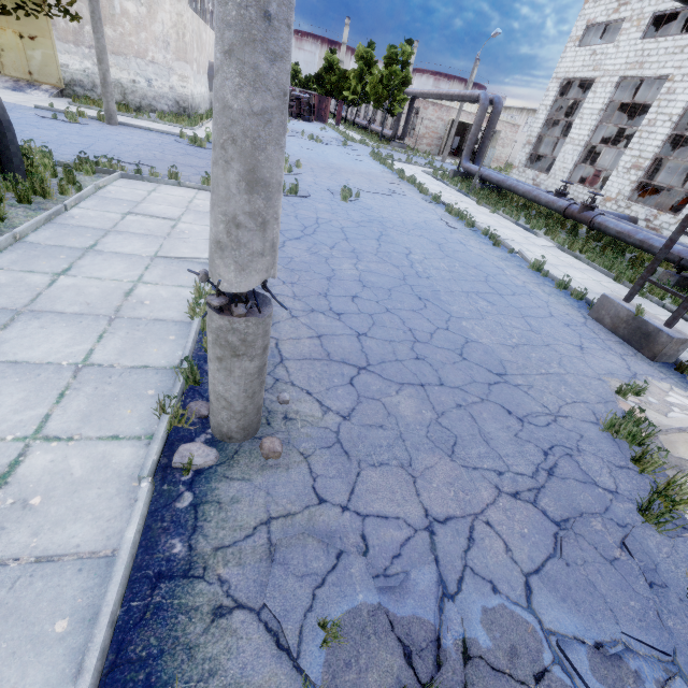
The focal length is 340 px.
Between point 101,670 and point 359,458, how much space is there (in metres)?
2.28

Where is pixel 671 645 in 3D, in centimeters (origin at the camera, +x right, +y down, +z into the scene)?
(250, 230, 263)

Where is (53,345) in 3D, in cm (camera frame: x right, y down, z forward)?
(-330, 2, 390)

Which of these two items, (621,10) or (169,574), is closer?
(169,574)

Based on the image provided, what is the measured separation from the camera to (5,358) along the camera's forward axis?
362 centimetres

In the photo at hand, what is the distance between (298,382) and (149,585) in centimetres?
236

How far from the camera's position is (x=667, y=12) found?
16.3 m

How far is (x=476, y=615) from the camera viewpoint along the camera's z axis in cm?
256

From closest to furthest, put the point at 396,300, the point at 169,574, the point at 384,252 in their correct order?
the point at 169,574, the point at 396,300, the point at 384,252

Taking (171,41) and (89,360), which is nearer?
(89,360)

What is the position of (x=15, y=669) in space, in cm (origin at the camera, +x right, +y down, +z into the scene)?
(-181, 179, 190)

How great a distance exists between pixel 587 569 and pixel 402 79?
43.0 metres

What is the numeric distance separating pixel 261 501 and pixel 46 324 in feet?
11.5

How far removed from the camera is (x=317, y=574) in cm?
251

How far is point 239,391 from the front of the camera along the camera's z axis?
9.79 ft

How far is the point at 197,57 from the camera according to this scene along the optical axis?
21.7 meters

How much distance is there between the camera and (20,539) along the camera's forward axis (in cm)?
238

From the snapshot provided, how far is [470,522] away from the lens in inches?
125

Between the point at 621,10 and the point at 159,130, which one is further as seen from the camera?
the point at 621,10

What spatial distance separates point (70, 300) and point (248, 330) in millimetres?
3569

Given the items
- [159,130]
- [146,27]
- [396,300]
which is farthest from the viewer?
[146,27]

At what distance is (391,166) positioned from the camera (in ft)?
73.0

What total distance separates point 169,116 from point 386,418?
2218 centimetres
